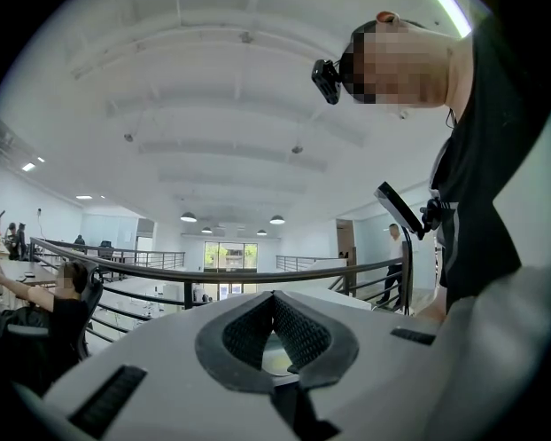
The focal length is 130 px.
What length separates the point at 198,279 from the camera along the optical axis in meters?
0.89

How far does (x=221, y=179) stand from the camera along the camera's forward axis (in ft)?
13.21

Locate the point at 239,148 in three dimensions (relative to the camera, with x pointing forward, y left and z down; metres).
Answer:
(3.032, 0.884, -1.784)

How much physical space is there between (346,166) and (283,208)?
3290 millimetres

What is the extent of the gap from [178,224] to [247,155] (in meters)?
4.04

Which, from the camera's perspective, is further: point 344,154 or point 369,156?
point 344,154

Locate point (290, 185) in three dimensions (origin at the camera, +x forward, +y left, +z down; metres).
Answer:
(4.551, -0.507, -1.202)

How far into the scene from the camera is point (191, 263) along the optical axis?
196.38 inches

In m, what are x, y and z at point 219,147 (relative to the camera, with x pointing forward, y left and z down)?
(2.916, 1.375, -1.791)

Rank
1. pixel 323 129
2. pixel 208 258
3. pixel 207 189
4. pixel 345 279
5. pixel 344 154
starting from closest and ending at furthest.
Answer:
pixel 345 279 → pixel 323 129 → pixel 344 154 → pixel 207 189 → pixel 208 258

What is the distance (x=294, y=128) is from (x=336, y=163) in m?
1.61

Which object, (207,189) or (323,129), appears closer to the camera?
(323,129)

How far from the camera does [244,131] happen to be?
2.52 meters

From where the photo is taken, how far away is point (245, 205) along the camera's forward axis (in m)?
5.28

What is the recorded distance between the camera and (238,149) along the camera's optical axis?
3.04m

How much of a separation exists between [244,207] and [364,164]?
4.48 metres

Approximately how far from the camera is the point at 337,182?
10.958 feet

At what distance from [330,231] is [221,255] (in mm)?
4692

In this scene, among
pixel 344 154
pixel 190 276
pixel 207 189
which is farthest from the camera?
pixel 207 189

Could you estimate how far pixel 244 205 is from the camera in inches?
206.28

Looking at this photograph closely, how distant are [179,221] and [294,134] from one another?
5.22m

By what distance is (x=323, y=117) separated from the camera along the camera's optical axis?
2.10 meters
